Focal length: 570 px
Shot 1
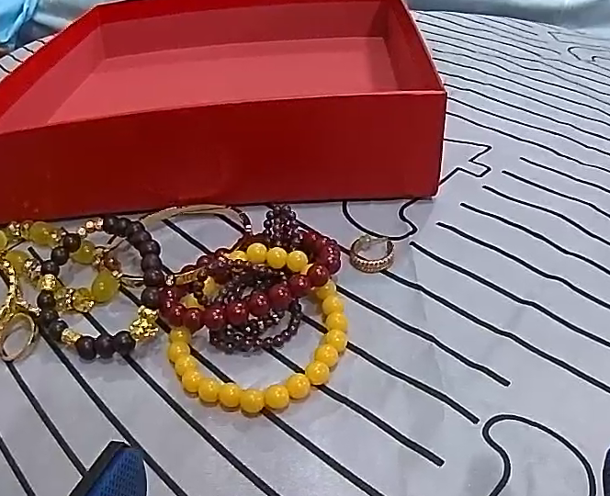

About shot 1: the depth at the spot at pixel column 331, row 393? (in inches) 6.8 inches from the camera.
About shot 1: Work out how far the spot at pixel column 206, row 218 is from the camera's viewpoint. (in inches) Around 9.9 inches.
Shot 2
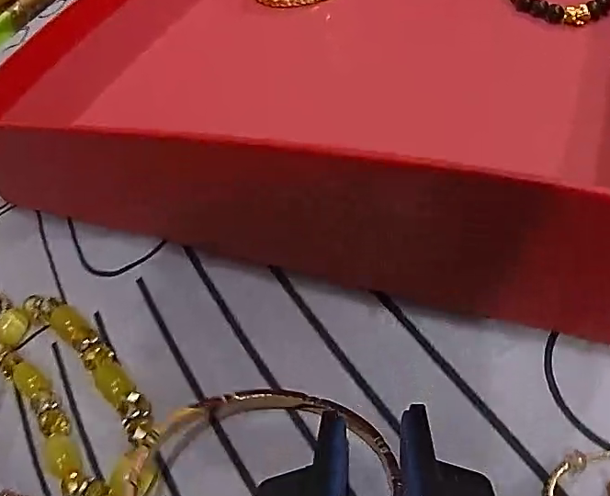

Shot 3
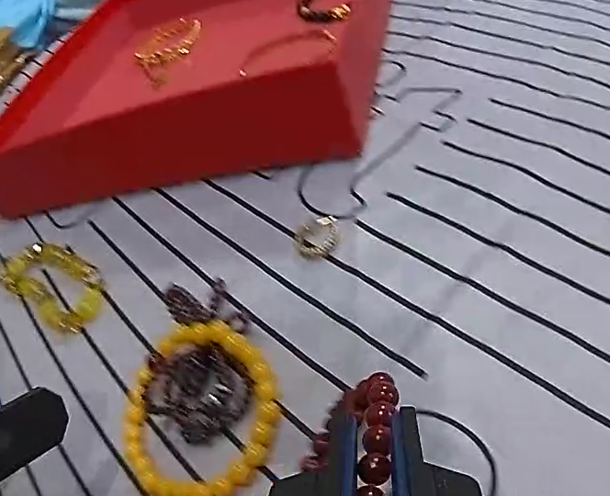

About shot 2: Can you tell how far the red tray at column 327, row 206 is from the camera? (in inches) Around 5.1 inches.
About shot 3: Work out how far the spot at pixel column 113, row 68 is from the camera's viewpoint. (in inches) That's 17.1 inches.
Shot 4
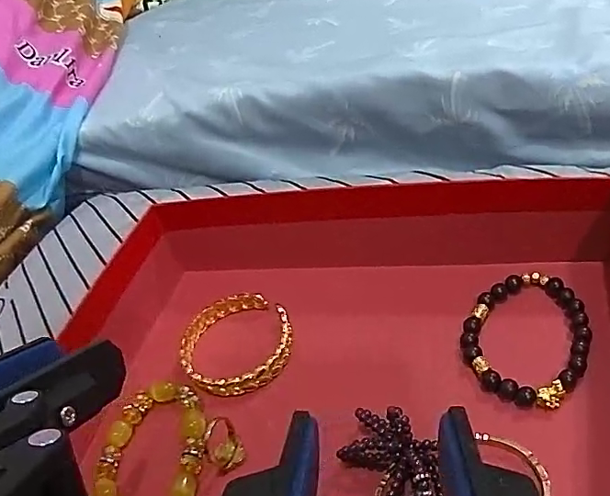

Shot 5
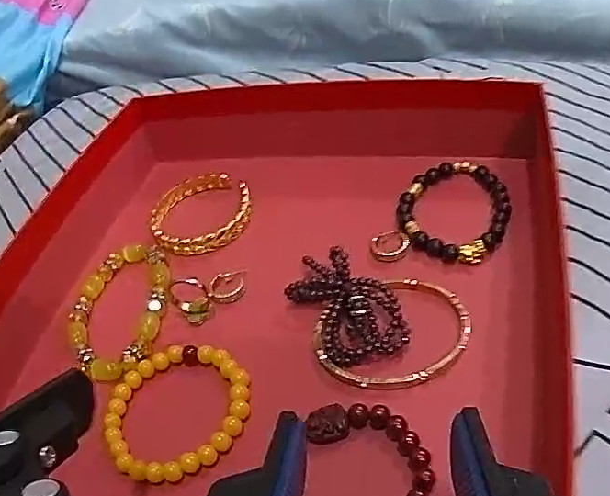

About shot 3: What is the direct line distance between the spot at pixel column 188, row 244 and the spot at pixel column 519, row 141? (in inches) The distance is about 6.0 inches.
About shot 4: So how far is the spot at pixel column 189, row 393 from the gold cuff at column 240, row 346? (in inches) Roughly 1.4 inches.
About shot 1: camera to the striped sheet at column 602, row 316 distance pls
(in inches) Close to 7.3 inches.
